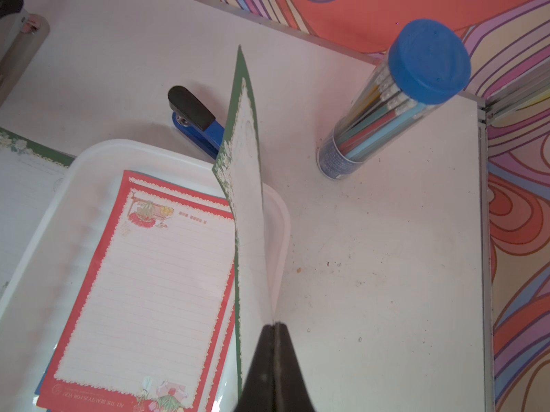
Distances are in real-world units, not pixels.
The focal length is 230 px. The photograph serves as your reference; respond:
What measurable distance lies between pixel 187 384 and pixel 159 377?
34mm

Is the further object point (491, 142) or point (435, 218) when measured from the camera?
point (491, 142)

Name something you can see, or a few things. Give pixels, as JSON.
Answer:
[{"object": "clear pencil tube", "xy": [388, 106]}]

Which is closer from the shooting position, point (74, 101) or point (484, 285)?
point (74, 101)

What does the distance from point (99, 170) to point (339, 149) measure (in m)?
0.30

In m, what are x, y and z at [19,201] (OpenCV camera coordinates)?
(-0.324, -0.005, 0.298)

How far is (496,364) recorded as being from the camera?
389 millimetres

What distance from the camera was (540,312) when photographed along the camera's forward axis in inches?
13.71

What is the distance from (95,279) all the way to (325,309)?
30.3 cm

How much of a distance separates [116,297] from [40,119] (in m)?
0.25

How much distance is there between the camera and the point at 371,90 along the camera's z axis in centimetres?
22.4

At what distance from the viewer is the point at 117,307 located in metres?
0.29

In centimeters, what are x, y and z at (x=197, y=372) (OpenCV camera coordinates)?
(-9.5, 19.2, 28.7)

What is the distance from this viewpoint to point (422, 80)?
182 mm

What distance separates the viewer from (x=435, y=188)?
0.41 m

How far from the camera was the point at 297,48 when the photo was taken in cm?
42.3

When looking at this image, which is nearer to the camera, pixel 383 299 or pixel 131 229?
pixel 131 229

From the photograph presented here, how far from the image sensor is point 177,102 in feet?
0.99
